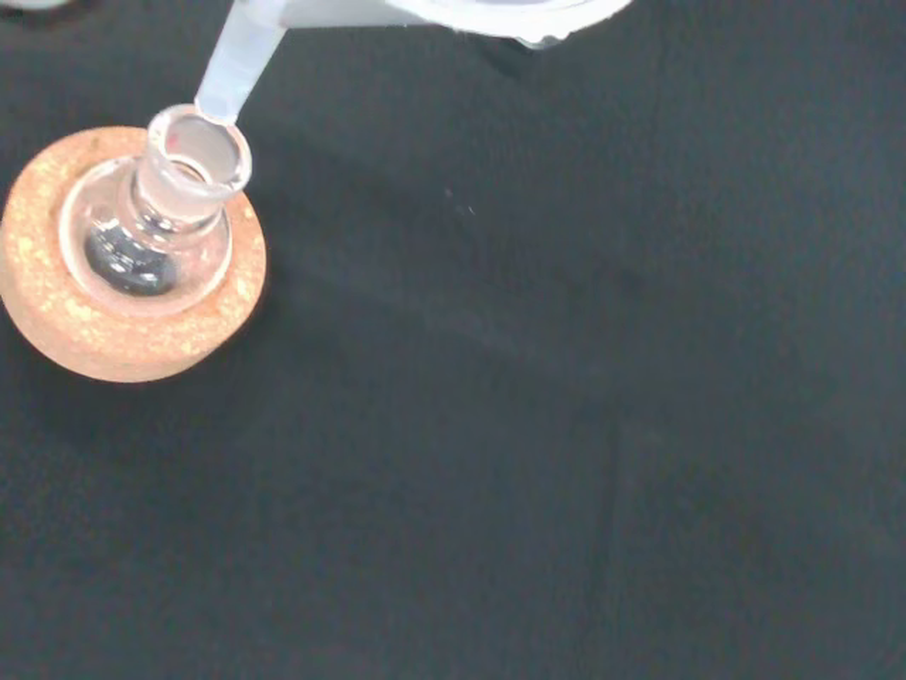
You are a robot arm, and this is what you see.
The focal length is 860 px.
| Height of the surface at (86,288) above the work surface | 33mm. |
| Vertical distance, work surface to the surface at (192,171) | 84mm. |
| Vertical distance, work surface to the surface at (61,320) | 32mm. |
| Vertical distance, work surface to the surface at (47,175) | 32mm. |
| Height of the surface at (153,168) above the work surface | 88mm. |
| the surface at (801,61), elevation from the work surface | 0mm. |
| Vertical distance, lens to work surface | 295mm. |
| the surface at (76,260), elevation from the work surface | 34mm. |
